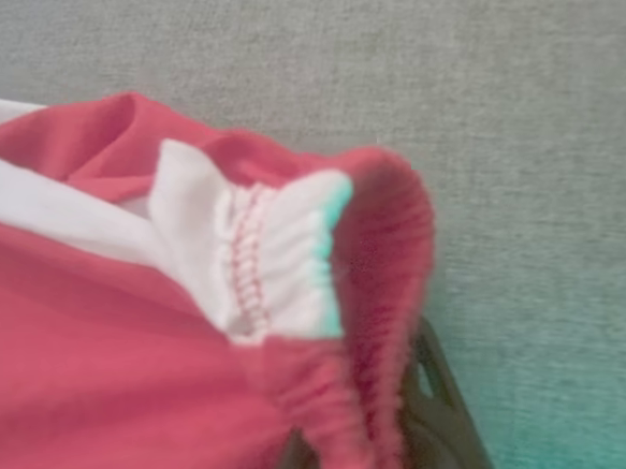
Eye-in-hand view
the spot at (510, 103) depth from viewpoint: 0.133 m
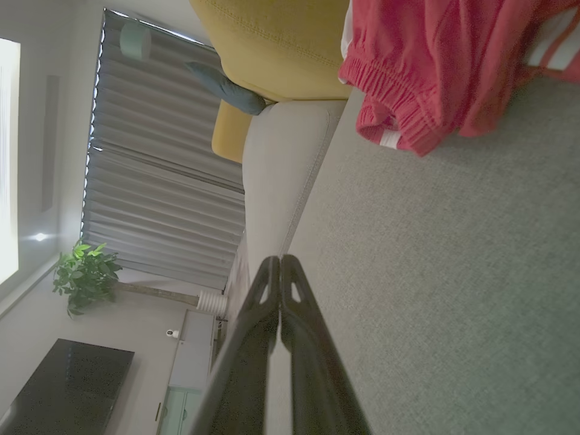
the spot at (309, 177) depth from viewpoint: 0.647 m
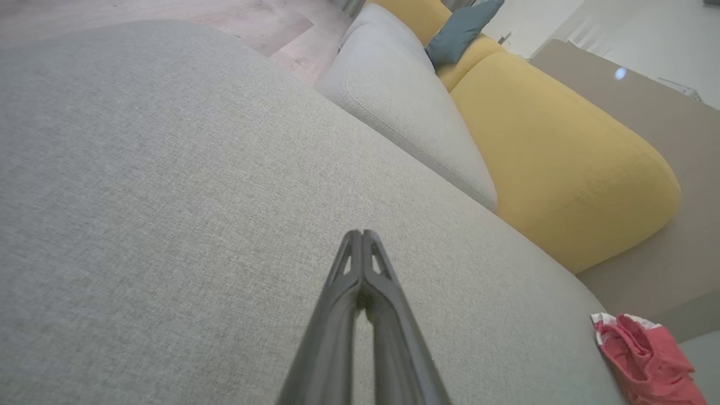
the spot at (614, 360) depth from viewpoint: 0.394 m
